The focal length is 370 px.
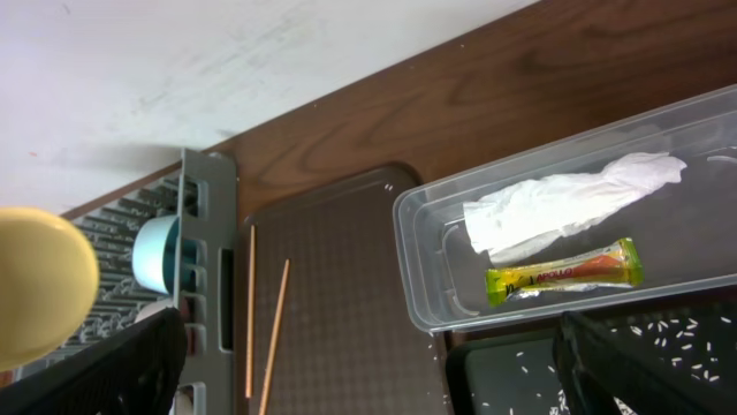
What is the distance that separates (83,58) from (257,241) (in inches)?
12.85

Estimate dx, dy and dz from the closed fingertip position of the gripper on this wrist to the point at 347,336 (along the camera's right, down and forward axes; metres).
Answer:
(-0.022, 0.124, 0.363)

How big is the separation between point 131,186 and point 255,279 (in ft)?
1.370

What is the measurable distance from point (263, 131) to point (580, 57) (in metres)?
0.472

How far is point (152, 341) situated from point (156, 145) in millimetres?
683

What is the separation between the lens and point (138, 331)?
78 millimetres

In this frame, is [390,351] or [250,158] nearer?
[390,351]

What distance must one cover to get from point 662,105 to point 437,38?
0.901 feet

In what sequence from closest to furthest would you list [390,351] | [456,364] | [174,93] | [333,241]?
1. [456,364]
2. [390,351]
3. [333,241]
4. [174,93]

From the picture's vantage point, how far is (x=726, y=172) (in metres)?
0.331

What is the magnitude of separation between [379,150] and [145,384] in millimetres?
452

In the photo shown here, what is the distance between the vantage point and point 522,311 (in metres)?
0.354

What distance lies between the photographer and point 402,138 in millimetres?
502

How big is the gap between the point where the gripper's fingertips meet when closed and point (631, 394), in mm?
56

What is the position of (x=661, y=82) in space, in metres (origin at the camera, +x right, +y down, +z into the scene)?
(0.303, -0.126, 0.378)

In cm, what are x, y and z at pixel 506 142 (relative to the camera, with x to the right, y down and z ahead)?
(16.4, -7.4, 43.5)

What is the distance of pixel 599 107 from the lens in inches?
15.69

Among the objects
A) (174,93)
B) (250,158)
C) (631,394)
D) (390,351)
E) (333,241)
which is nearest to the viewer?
(631,394)

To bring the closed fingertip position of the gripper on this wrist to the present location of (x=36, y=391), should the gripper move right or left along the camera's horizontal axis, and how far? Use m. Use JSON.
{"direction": "left", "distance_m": 0.051}

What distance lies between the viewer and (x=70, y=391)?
6.1cm

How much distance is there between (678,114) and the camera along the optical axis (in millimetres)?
327

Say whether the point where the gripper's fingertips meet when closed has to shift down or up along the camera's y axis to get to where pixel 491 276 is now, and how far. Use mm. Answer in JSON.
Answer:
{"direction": "down", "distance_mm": 36}

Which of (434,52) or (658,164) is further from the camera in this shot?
(434,52)

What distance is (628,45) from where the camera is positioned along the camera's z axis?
1.321 feet

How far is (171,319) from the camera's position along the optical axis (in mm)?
89

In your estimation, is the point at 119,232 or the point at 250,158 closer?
the point at 250,158

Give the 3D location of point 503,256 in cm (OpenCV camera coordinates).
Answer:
(14.3, 5.2, 38.4)
